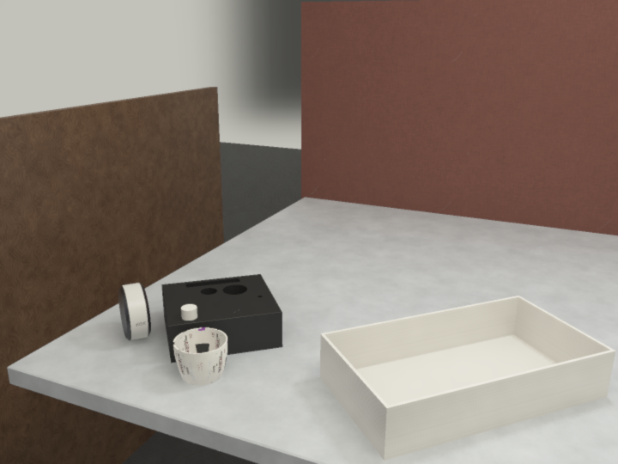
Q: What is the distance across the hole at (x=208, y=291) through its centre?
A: 3 cm
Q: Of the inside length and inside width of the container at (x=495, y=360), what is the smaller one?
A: 17 cm
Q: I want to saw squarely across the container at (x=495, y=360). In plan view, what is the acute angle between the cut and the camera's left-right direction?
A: 68°
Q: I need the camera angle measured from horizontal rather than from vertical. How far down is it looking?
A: 19°
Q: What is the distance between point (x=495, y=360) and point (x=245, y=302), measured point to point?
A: 38 cm
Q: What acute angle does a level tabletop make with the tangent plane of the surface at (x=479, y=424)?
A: 90°
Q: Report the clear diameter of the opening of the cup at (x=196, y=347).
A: 7 cm
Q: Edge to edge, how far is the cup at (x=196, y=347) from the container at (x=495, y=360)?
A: 13 cm
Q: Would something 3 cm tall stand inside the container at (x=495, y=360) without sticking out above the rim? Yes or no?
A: yes
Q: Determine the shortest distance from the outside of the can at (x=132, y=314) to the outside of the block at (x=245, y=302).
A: 2 cm
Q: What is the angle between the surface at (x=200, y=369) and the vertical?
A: 9°
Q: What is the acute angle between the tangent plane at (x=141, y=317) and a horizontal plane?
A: 79°
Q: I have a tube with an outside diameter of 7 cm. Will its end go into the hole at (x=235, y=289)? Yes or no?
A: no
